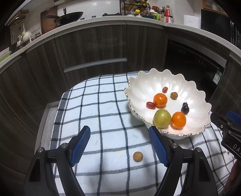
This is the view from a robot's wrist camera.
Out of the small brown fruit at (137, 157) and the scalloped white bowl at (144, 84), the one further from the camera is the scalloped white bowl.
The range from the camera to the checked cloth at (98, 108) is 0.287m.
Along the camera's viewing axis, the green fruit at (162, 118) is 0.198m out.
Between the spot at pixel (168, 90) and the spot at pixel (181, 38), the one that lies farther from the camera is the spot at pixel (181, 38).
The spot at pixel (185, 143) is at a depth of 0.185m.
From the lens, the spot at pixel (84, 97) is about 0.324m away.
Seen from the camera, the spot at pixel (121, 102) lies at a depth of 0.306m.
The real-world distance between the green fruit at (162, 118) and the scalloped white bowl at (144, 84) is approximately 0.162m.
